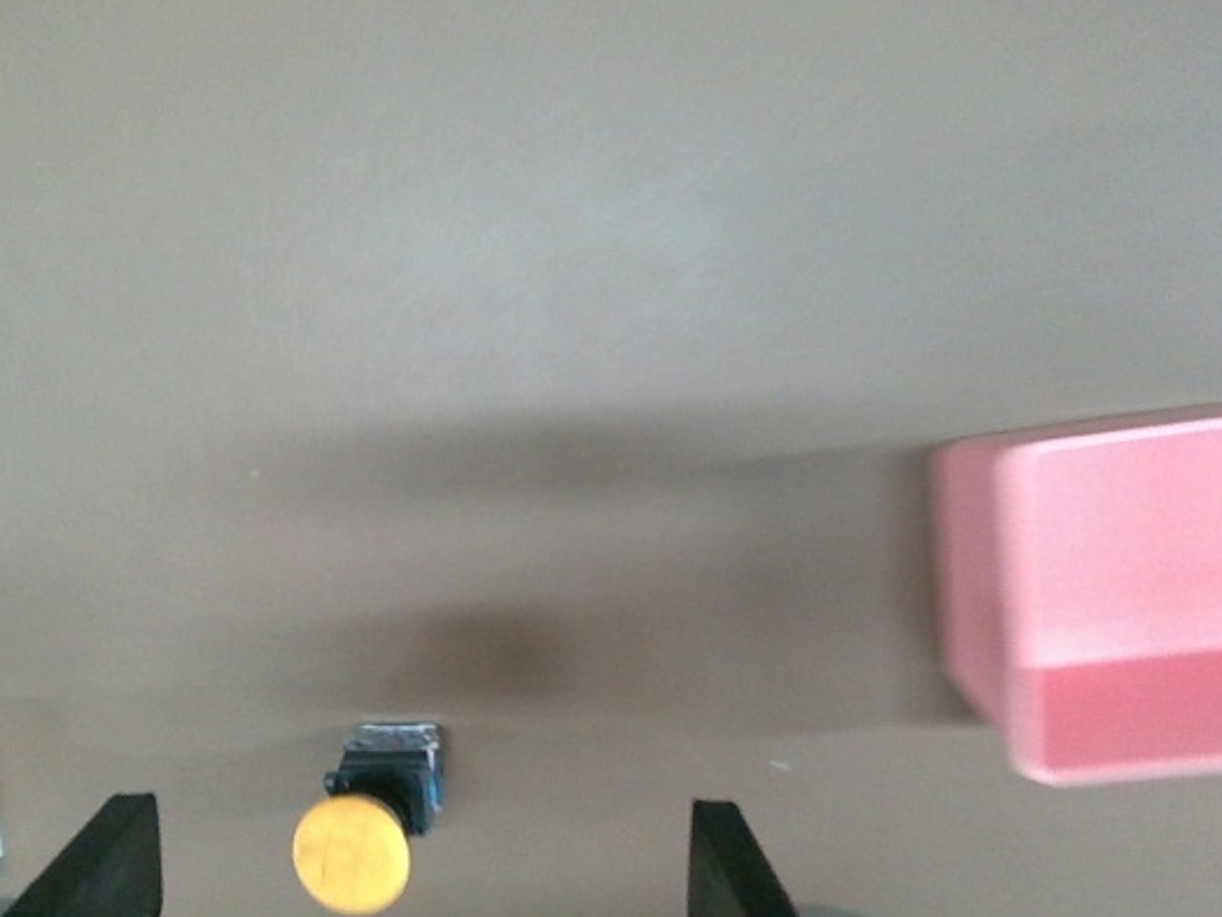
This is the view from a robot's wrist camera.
Q: From the viewpoint of someone looking back toward the camera, is the yellow button at pixel (350, 852) on their left or right?
A: right
Q: Measuring sideways from the yellow button at pixel (350, 852), which edge of the frame, right or left, could a ruler reach only in the longest distance?
A: right
